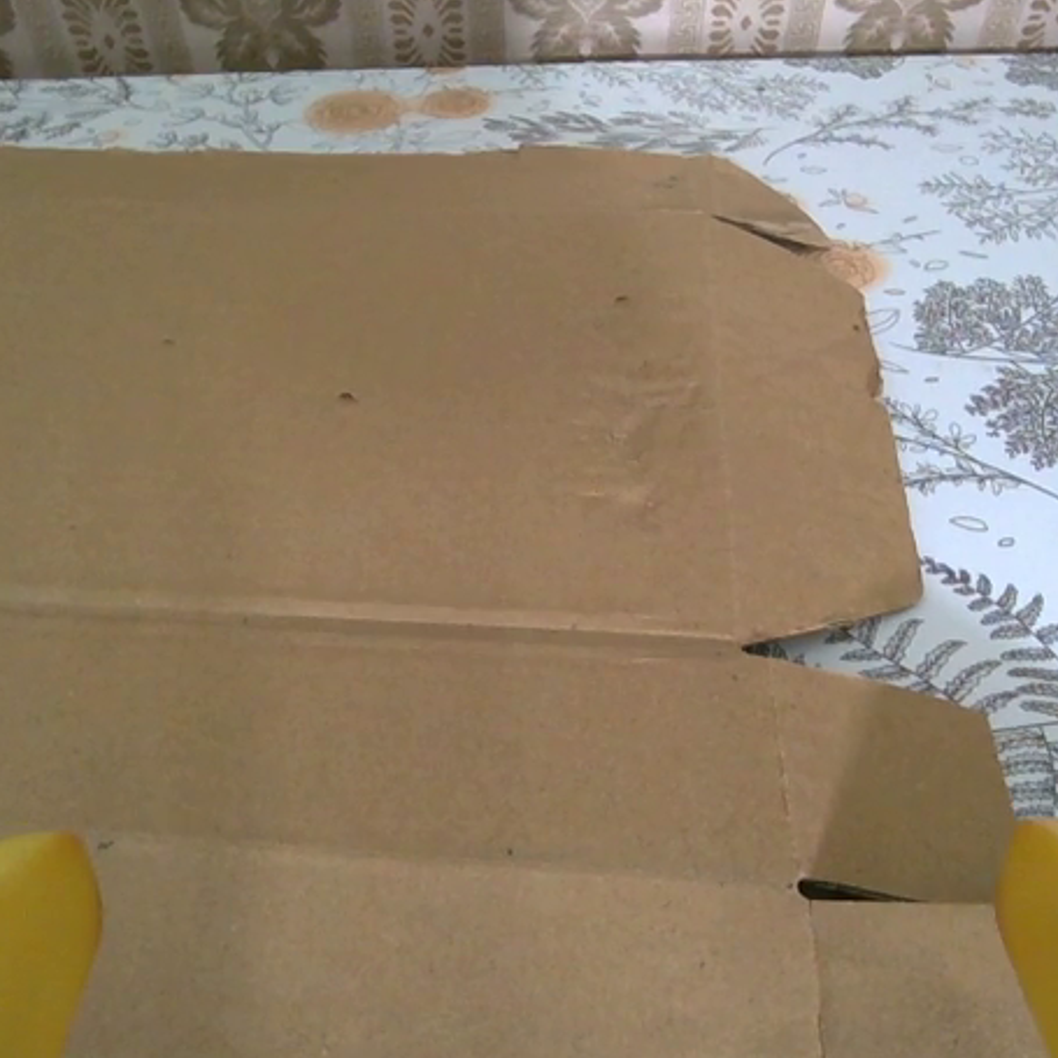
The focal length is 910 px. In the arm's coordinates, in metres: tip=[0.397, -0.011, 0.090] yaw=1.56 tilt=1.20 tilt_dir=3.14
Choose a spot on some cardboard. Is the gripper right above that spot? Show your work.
Cardboard: pixel (305, 529)
Where the gripper would land: (554, 1041)
Offset right in the image ≈ -0.053 m
Offset up in the image ≈ 0.104 m
Image right, in the arm's axes = (cos(yaw), sin(yaw)) = (cos(1.56), sin(1.56)) = (0.011, 1.000)
Image up, in the arm's axes = (-sin(yaw), cos(yaw)) = (-1.000, 0.011)
Move = offset right × image right + offset up × image up = -0.053 × (0.011, 1.000) + 0.104 × (-1.000, 0.011) = (-0.105, -0.052) m
New position = tip + move = (0.397, -0.011) + (-0.105, -0.052) = (0.292, -0.063) m
Length of the move = √((-0.105)² + (-0.052)²) = 0.117 m
Lined up (within 0.02 m)? 0.117 ≥ 0.02, so no
